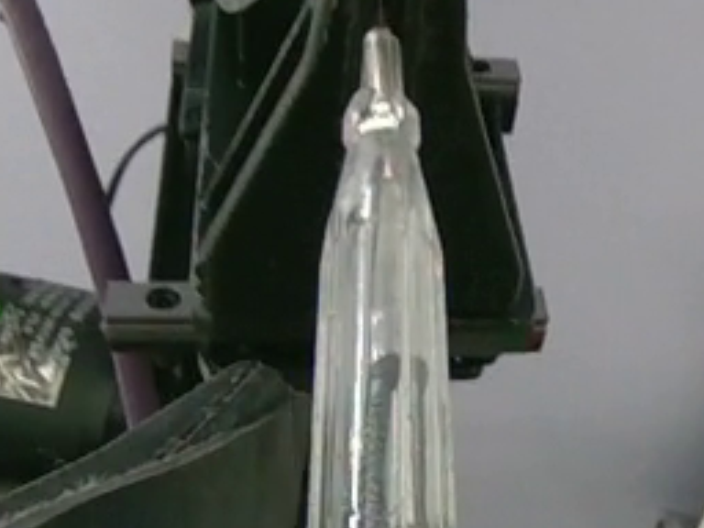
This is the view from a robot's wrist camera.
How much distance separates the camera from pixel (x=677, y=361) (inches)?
About 27.8 inches.
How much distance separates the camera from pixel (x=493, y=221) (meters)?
About 0.199 meters.
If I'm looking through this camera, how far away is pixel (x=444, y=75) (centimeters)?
About 17.9 centimeters.
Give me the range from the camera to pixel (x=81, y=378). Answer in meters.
About 0.301 meters.
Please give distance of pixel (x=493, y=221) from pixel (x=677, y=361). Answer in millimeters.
About 540 millimeters.
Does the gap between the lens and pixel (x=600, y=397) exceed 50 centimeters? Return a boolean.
True
